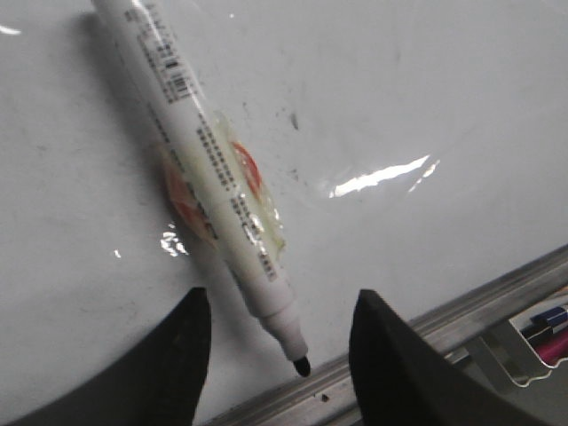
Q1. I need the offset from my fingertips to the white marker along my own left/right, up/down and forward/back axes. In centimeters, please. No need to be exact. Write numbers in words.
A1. two centimetres left, three centimetres up, two centimetres forward

